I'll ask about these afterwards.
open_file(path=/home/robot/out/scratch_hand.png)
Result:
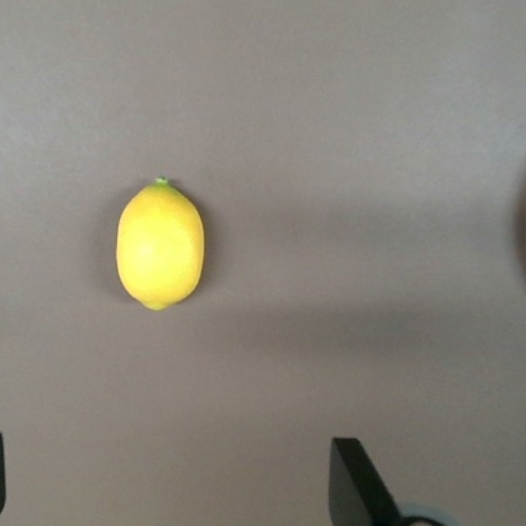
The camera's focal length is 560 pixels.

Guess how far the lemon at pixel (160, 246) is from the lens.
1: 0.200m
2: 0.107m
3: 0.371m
3

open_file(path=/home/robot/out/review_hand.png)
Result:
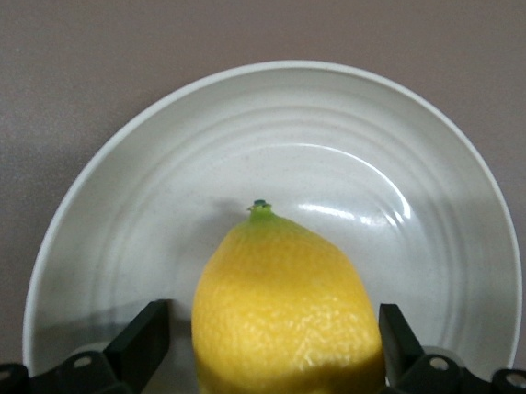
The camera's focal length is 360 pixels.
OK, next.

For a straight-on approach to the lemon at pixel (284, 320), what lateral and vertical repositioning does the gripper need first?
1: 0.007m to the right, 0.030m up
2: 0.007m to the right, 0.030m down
1

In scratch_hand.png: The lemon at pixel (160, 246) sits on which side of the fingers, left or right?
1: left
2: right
1

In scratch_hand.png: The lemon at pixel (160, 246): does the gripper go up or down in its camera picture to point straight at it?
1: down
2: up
2

